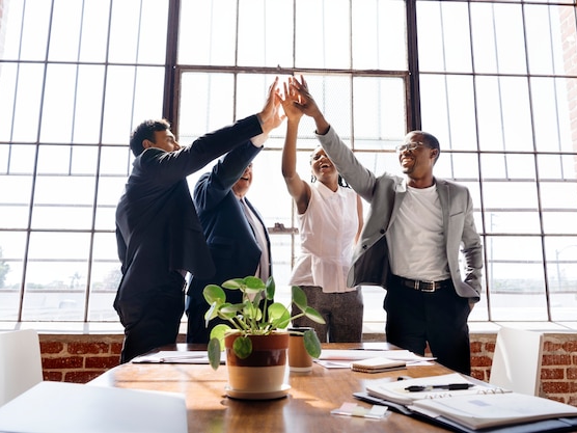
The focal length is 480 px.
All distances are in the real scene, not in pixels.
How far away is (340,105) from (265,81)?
52 centimetres

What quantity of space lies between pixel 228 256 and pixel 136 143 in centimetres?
67

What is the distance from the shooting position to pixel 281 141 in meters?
3.08

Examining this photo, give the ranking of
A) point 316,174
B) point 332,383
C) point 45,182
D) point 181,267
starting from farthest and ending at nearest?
point 45,182 → point 316,174 → point 181,267 → point 332,383

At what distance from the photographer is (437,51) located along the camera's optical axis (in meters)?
3.30

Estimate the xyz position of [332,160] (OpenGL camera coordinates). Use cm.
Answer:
(20, 26, -220)

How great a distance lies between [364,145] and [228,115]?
0.89m

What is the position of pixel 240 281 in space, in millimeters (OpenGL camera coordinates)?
(-102, -138, -1017)

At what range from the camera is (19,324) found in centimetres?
277

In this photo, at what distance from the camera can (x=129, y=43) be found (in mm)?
3216

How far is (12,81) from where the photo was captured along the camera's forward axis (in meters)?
3.13

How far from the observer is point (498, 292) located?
3035mm

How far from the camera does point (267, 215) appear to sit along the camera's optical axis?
9.84 ft

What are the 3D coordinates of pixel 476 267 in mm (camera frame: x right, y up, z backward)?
(887, -240, -2270)

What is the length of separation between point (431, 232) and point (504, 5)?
84.4 inches

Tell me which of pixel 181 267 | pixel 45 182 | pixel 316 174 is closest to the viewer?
pixel 181 267

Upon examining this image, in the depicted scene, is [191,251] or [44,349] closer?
[191,251]

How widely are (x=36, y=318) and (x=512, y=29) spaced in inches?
144

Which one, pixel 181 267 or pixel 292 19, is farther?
pixel 292 19

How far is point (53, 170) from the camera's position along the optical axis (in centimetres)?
301

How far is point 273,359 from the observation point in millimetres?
960

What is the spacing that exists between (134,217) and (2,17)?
225 cm
